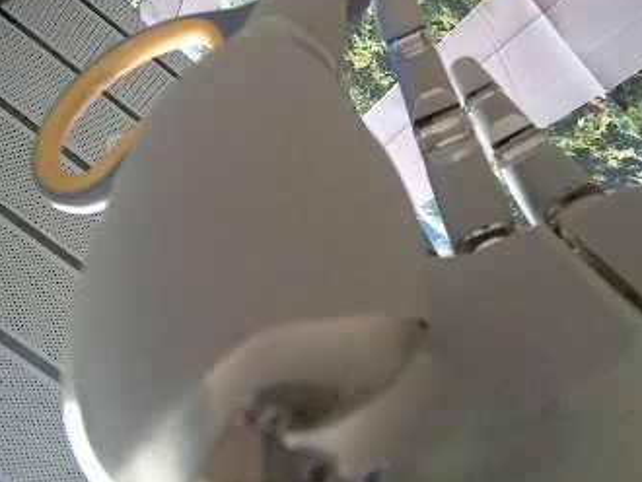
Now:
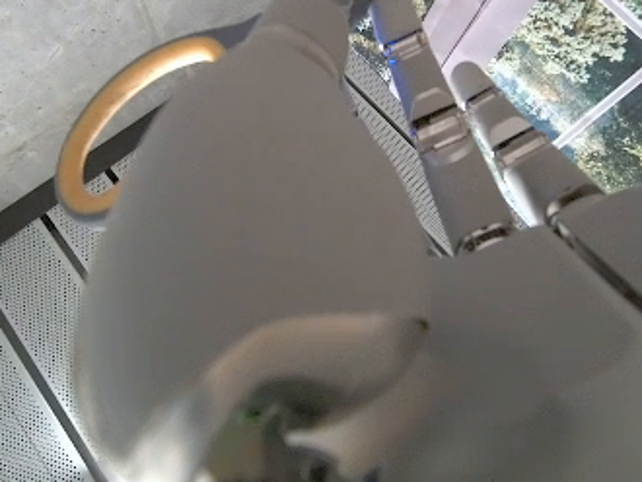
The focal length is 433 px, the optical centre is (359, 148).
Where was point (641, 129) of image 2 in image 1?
[350, 36]
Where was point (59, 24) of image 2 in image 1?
out of view
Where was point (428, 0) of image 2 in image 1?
out of view
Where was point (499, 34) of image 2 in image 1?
out of view
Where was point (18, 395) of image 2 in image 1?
out of view
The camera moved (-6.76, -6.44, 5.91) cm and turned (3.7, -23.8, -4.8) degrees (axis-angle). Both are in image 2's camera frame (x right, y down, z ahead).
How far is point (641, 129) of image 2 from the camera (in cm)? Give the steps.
In image 1: (350, 36)
Lens distortion: small, but non-square pixels can throw off triangulation
Depth by eye: about 42.9 cm
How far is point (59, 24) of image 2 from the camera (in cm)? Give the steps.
In image 1: out of view, so can't triangulate
Depth by eye: about 101.4 cm
